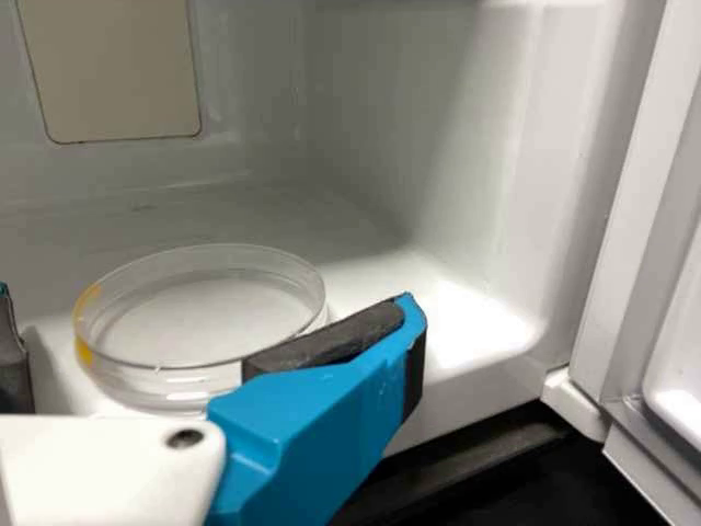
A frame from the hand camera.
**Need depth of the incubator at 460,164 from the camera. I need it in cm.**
~23 cm

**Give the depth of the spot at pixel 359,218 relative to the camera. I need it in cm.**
~31 cm

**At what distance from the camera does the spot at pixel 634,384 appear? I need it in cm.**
~18 cm

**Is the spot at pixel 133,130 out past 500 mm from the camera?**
no

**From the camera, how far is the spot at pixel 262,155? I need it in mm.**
~393 mm

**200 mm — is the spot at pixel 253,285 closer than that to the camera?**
no

